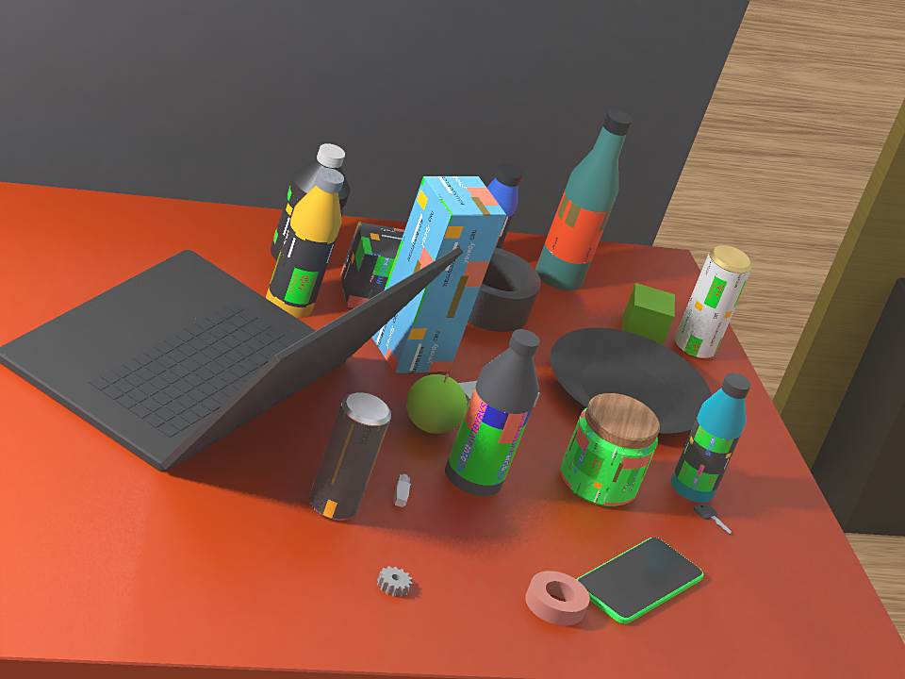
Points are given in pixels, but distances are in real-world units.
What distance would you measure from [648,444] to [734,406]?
11.1 cm

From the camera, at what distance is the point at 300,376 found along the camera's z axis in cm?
345.5

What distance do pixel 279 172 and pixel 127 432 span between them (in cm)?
65.7

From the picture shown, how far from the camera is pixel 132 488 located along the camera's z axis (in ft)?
10.89

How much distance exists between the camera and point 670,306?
12.563 feet

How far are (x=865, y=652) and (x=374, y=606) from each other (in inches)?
21.91

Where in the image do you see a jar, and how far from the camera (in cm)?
(610, 450), 349.7 cm

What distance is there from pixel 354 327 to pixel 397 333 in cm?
22.1

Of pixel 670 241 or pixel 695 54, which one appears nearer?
pixel 695 54

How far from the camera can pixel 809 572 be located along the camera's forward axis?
11.669 feet

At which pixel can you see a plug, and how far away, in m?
(402, 490), 3.432 m

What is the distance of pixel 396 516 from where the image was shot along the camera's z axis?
3.42 m

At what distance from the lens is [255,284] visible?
369.6 centimetres

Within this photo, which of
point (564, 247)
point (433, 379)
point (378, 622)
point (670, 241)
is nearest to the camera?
point (378, 622)

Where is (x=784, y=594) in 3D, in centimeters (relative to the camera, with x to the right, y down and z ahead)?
(35.9, 27.6, 351.0)

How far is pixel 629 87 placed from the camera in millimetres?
4009

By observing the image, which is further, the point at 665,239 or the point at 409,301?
the point at 665,239

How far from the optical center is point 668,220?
583.1cm

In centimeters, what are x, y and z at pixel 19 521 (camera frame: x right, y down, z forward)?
(-43.0, 18.1, 322.2)
